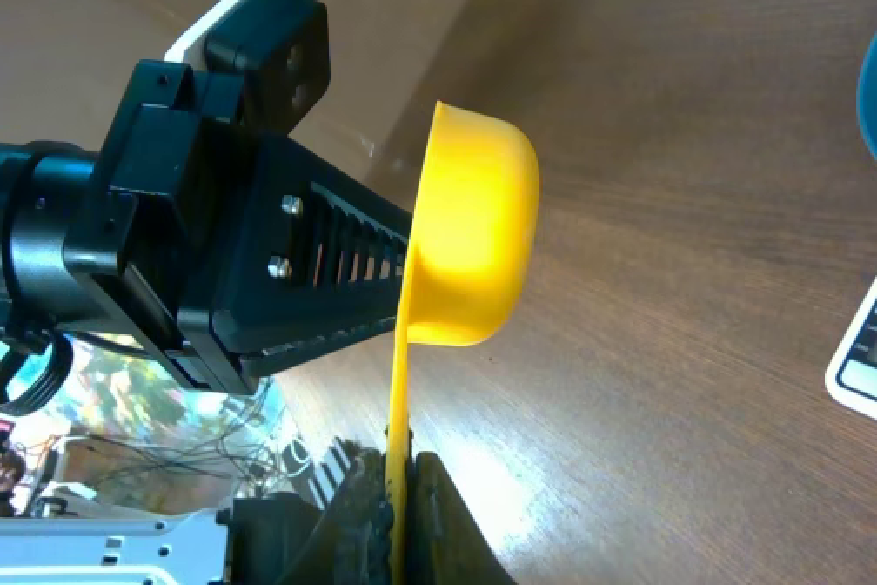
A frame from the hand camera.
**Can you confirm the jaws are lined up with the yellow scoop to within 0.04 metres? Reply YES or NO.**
YES.

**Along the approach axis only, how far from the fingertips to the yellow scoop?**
0.048 metres.

